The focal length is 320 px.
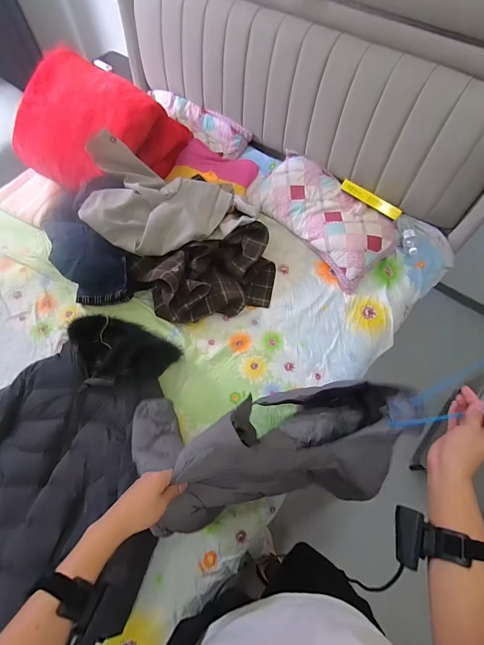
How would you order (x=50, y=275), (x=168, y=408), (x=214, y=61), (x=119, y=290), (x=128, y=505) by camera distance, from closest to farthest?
(x=128, y=505)
(x=168, y=408)
(x=119, y=290)
(x=50, y=275)
(x=214, y=61)

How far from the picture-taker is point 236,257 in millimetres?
1291

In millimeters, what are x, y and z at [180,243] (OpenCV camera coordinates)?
(-236, -300, 1237)

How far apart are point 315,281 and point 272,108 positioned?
0.83 metres

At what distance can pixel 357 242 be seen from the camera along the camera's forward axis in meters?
1.28

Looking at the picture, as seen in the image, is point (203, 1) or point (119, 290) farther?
point (203, 1)

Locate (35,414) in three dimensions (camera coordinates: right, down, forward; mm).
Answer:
(-653, 291, 1024)

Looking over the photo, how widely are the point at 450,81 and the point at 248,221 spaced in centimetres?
81.7

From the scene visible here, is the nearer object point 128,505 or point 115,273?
point 128,505

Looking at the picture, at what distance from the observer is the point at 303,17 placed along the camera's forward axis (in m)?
1.19

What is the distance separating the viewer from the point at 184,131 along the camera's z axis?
1490 millimetres

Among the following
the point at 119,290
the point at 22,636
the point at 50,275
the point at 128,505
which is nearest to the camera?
the point at 22,636

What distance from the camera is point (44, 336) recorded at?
120.8cm

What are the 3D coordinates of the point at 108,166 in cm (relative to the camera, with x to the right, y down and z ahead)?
(-52.7, -61.5, 127.6)

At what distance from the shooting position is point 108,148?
1244 millimetres

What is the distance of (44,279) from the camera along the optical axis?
1.30m

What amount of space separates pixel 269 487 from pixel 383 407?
0.982ft

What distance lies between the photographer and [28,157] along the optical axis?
4.689 ft

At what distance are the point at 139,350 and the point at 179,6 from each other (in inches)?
60.31

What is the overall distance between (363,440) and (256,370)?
1.833ft

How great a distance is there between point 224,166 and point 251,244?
58.5cm

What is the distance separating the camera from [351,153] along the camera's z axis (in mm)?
1386

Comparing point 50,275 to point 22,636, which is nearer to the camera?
point 22,636
